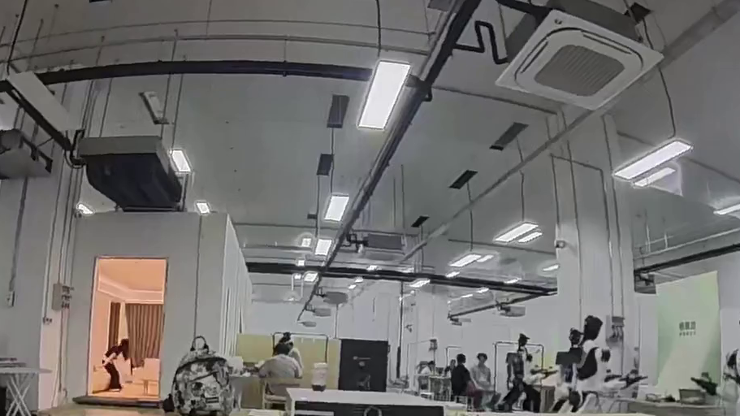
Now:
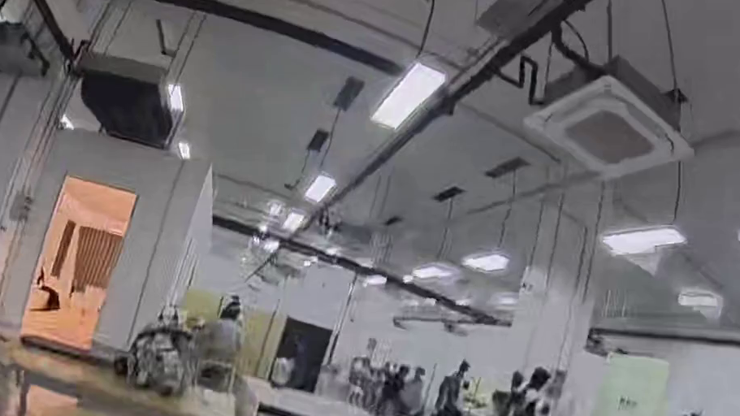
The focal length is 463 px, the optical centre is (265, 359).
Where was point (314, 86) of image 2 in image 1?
[305, 114]
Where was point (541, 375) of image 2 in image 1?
[593, 324]
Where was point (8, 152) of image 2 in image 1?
[36, 249]
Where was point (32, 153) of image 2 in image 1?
[58, 245]
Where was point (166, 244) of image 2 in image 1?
[205, 299]
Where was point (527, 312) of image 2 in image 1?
[568, 269]
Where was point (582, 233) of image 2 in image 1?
[598, 176]
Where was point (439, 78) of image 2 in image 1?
[405, 68]
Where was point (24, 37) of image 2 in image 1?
[22, 141]
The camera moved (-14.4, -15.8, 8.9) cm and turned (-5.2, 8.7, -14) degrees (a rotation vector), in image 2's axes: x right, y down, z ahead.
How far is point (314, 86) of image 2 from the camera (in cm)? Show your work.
In image 1: (305, 114)
Lens distortion: too large to triangulate
Depth ~ 702.1 cm
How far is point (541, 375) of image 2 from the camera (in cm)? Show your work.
In image 1: (593, 324)
Lens distortion: too large to triangulate
Depth ~ 425.7 cm
